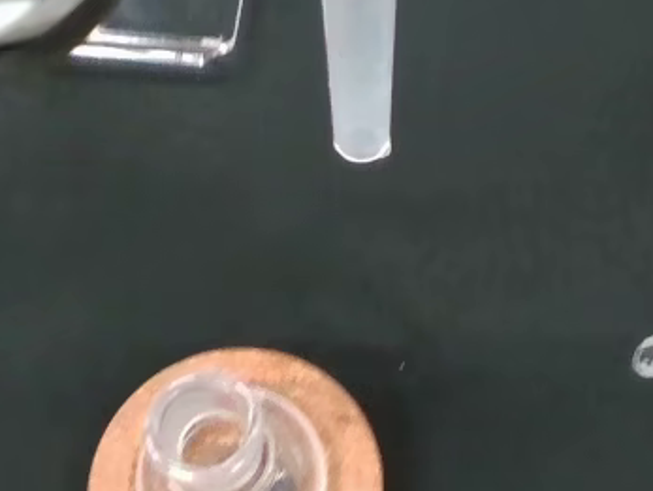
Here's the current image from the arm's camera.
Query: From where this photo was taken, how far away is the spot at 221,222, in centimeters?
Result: 37 cm
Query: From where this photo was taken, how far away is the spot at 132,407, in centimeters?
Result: 32 cm
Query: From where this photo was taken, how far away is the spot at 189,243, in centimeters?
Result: 37 cm
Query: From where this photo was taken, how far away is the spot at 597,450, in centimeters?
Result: 33 cm
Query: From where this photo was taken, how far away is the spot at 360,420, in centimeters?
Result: 32 cm
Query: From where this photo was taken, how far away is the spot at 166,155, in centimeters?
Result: 39 cm
